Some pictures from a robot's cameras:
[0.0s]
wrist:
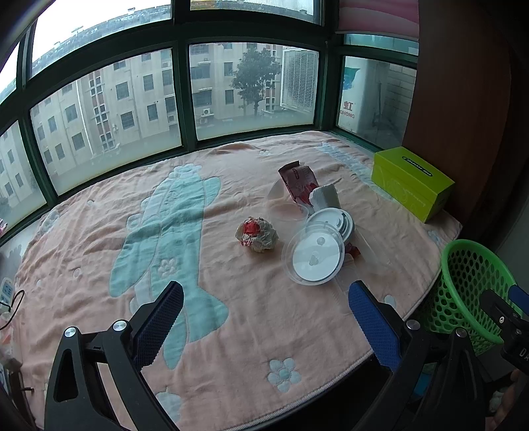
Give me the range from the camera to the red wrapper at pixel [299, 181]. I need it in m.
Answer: 0.395 m
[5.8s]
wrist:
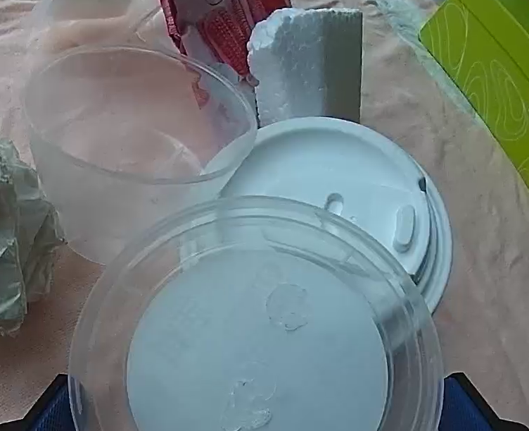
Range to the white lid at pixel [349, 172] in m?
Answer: 0.140 m
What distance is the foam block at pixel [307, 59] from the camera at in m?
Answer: 0.161 m
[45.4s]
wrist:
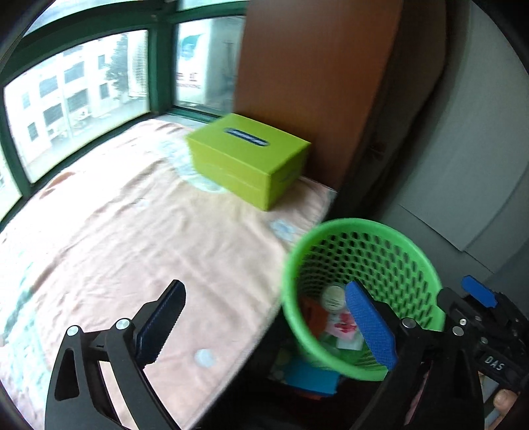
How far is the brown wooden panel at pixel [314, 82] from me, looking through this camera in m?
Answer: 0.312 m
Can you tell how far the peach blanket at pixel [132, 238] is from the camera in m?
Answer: 0.298 m
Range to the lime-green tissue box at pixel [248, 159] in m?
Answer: 0.324 m
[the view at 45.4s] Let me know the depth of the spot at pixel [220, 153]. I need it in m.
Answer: 0.338 m
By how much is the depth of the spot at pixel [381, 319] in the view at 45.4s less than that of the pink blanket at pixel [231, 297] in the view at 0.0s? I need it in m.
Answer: 0.199 m
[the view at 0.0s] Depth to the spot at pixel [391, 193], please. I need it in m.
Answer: 0.464 m
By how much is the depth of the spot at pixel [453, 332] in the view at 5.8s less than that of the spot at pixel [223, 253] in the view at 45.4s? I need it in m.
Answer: 0.110 m
